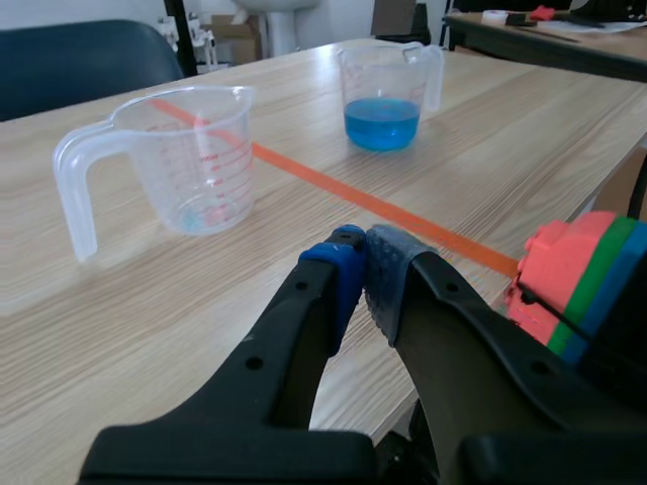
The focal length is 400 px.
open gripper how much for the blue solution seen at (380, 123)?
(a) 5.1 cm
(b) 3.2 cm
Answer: a
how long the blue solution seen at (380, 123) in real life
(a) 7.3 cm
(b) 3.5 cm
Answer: a
